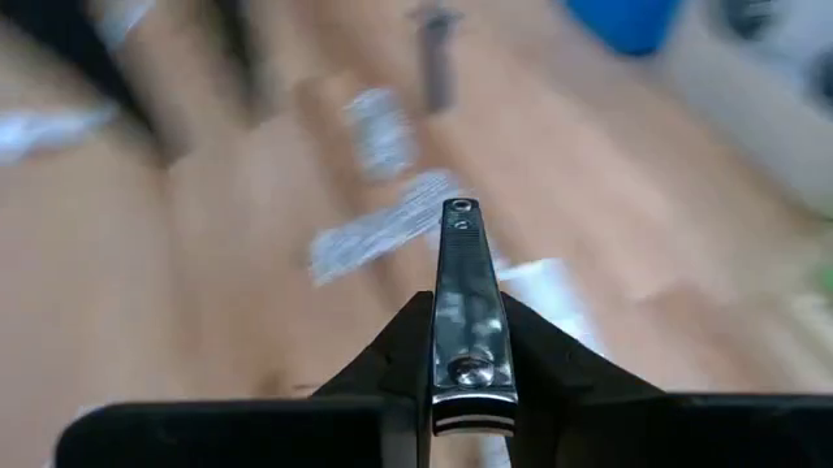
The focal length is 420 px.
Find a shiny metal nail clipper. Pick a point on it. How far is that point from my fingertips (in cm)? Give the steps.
Where the fingertips would meet: pixel (465, 305), depth ~ 10.9 cm
Shiny metal nail clipper: pixel (473, 372), depth ~ 7.1 cm
Forward = object depth - fingertip depth = 7.1 - 10.9 = -3.8 cm
Right of the fingertips ~ -0.2 cm
Down from the fingertips ~ 0.5 cm
Total distance = sqrt(forward**2 + right**2 + down**2) = sqrt((-3.8)**2 + (-0.2)**2 + 0.5**2) = 3.8 cm
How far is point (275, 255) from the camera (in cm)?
23.6
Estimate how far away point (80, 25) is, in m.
0.14
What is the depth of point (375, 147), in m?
0.28
